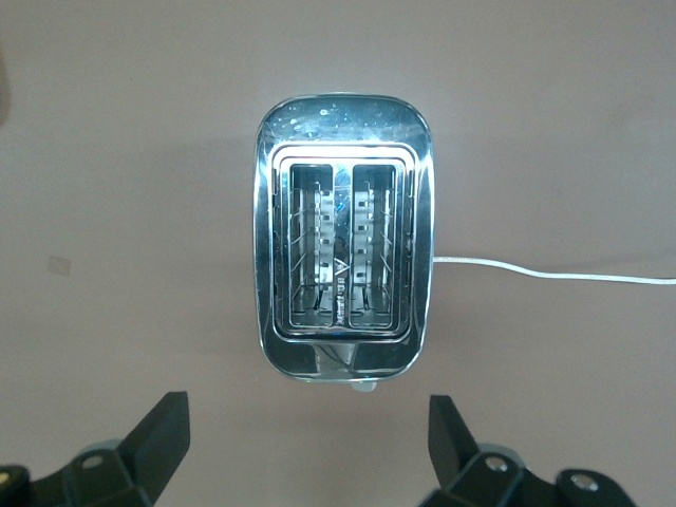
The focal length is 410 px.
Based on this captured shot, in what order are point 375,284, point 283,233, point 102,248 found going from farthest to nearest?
point 102,248
point 375,284
point 283,233

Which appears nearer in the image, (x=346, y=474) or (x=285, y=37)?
(x=285, y=37)

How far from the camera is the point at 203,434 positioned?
1.885 ft

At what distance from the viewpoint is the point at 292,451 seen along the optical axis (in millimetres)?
576

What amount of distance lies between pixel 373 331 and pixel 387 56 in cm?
33.7

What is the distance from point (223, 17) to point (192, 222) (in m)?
0.253

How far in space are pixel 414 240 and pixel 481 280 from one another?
230 millimetres

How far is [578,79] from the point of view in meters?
0.493

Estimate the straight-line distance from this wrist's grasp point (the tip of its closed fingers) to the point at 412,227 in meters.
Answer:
0.211

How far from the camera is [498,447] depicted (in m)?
0.570

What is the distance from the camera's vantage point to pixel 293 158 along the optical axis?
336 mm

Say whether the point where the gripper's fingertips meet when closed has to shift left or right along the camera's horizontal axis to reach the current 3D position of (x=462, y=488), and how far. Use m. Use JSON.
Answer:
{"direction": "right", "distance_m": 0.040}

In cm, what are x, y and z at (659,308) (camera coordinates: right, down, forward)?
(42.2, 7.1, 53.5)

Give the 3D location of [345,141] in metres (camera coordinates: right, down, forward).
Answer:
(0.004, -0.093, 0.331)

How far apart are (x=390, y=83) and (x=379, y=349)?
32.4cm

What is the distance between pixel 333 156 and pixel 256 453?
1.481 feet

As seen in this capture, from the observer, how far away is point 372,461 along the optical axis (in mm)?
577

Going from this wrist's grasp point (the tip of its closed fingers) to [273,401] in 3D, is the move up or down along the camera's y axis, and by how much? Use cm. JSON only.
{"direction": "down", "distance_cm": 14.4}

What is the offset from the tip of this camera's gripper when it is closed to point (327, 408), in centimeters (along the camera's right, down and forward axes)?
(-0.7, 15.3, 40.2)

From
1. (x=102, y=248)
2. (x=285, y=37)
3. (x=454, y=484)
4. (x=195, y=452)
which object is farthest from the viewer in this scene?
(x=195, y=452)

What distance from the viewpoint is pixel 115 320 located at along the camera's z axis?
0.551m

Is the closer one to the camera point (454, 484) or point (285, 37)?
point (454, 484)

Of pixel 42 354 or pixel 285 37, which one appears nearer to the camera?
pixel 285 37

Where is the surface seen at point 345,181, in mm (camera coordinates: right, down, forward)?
(4, -61, 338)

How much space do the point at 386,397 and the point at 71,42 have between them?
60.6 cm

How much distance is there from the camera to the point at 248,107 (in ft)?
1.656

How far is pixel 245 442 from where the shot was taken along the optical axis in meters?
0.575
